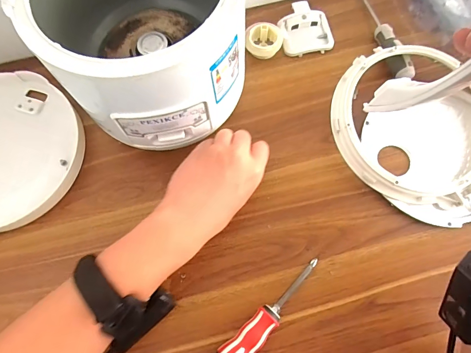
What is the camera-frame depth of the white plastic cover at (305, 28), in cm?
47.7
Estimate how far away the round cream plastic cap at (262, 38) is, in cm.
46.9
